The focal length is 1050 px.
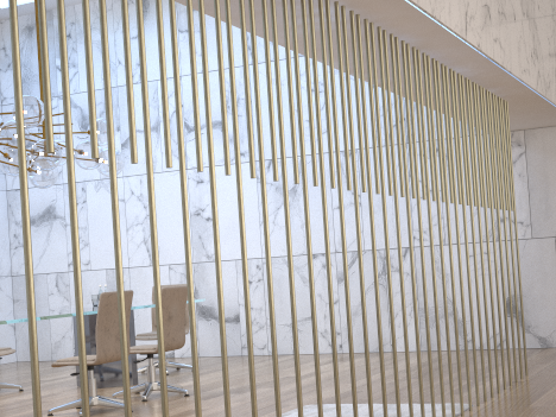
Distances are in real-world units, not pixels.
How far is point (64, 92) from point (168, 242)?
10989mm

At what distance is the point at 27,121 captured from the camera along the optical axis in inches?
349

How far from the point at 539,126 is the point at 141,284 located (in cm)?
559

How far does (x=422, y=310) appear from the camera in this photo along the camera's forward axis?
12701 mm

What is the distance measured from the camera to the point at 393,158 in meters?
6.26

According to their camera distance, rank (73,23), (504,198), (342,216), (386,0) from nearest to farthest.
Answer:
1. (342,216)
2. (386,0)
3. (504,198)
4. (73,23)

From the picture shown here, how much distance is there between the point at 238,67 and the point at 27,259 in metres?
11.0

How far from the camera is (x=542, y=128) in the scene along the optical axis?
40.1 ft

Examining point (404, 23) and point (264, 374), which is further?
point (264, 374)

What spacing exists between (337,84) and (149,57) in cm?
276

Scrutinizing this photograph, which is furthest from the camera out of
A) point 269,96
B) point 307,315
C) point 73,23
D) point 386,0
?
point 73,23

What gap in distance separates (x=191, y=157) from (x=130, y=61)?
1048cm

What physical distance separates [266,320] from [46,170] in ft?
16.1

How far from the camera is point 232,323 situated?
44.9 feet

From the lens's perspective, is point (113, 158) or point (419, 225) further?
point (419, 225)

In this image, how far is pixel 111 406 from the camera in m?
8.57

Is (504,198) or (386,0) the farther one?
(504,198)

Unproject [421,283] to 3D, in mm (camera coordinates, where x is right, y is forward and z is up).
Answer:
(1704, 12722, -898)

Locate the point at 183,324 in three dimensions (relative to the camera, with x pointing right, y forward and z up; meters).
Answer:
(-0.88, 9.70, -1.08)

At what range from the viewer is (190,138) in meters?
14.0

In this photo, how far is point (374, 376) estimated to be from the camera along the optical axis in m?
10.2

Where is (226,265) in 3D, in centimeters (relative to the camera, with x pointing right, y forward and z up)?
(-68, 1374, -75)

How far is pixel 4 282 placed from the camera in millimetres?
14929
